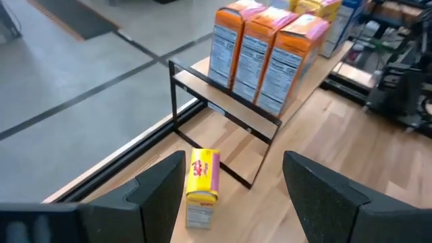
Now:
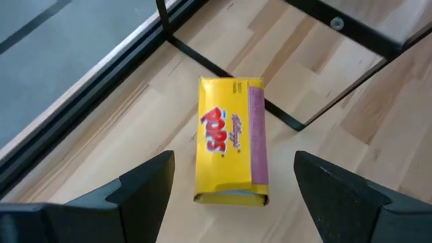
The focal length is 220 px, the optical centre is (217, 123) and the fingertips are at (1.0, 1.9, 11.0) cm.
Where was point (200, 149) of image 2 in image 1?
[190, 175]
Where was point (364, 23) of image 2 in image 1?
[258, 131]
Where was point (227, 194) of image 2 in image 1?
[200, 194]
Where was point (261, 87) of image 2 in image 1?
[219, 153]
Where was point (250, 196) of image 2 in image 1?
[209, 195]
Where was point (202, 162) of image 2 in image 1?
[190, 179]
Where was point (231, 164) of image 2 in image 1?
[202, 181]
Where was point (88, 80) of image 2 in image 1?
[126, 149]
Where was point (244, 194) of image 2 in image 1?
[207, 194]
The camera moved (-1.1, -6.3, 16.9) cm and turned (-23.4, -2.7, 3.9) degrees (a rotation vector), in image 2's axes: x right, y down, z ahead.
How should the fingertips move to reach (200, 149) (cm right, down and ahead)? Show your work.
Same point in image 1: (190, 175)
Lens distortion: small
With the camera's turn undone = (190, 175) rotated by (23.4, 2.7, -3.9) degrees = (201, 85)
Disparity in y = 85 - 149 = -64 px
Pixels from centre = 85 - 123 = -38 px
Depth = (focal length * move down - pixels from centre * move ahead) / disparity = (220 * (-6.3) - (-38) * 16.9) / (-64) = (-1386 - (-642.2)) / (-64) = -743.8 / (-64) = 11.6 cm
Right of the camera = (x - centre x) * depth / focal length = (200 - 217) * 11.6 / 220 = -0.9 cm
Down from the camera = (y - centre y) * depth / focal length = (149 - 123) * 11.6 / 220 = 1.4 cm
From the fingertips = (right, down, depth) - fingertips = (-0.9, 1.4, 11.6) - (1.0, 1.9, 11.0) = (-1.9, -0.5, 0.6) cm
Would the fingertips close on that exact spot? maybe
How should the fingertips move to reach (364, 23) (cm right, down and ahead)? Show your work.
Same point in image 1: (258, 131)
Lens distortion: small
With the camera's turn undone = (258, 131) rotated by (23.4, 2.7, -3.9) degrees = (270, 33)
Disparity in x = 270 - 364 = -94 px
Pixels from centre = 270 - 217 = 53 px
Depth = (focal length * move right - pixels from centre * move ahead) / disparity = (220 * (-1.1) - 53 * 16.9) / (-94) = (-242 - 895.7) / (-94) = -1137.7 / (-94) = 12.1 cm
Right of the camera: about 8.2 cm
Down from the camera: about -5.6 cm
From the fingertips = (right, down, depth) - fingertips = (8.2, -5.6, 12.1) - (1.0, 1.9, 11.0) = (7.2, -7.5, 1.1) cm
Would the fingertips close on that exact spot? no
